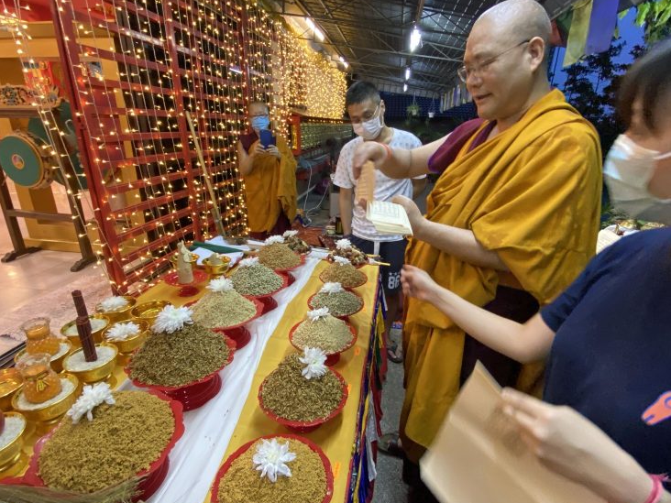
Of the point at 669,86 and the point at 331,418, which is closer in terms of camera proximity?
the point at 669,86

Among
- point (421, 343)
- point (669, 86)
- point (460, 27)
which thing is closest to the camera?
point (669, 86)

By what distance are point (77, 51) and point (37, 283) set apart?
8.42ft

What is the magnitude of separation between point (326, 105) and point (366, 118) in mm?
10306

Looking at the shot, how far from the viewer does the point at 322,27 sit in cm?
855

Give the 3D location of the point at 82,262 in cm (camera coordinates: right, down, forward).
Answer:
(-292, 14, 437)

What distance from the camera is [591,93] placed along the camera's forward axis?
4053 mm

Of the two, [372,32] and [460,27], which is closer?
[460,27]

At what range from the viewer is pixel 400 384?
2853mm

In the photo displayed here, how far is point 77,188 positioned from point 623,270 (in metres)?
5.57

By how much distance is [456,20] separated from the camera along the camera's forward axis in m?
6.44

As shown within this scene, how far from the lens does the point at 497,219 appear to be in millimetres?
1226

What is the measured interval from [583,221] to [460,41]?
25.3 feet

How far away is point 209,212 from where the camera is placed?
176 inches

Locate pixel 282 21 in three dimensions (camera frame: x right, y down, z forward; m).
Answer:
(-0.95, -4.20, 6.93)

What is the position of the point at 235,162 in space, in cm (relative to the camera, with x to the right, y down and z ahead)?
(-135, -120, 510)

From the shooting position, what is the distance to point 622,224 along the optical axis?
2.92m

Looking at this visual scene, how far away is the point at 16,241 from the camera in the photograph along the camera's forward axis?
185 inches

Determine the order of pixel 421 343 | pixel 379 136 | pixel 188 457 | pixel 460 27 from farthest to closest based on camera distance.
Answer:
pixel 460 27, pixel 379 136, pixel 421 343, pixel 188 457

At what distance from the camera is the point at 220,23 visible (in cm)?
467

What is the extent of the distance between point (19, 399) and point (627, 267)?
1.72 m

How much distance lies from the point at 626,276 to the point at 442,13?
6.66m

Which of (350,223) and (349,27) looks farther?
(349,27)
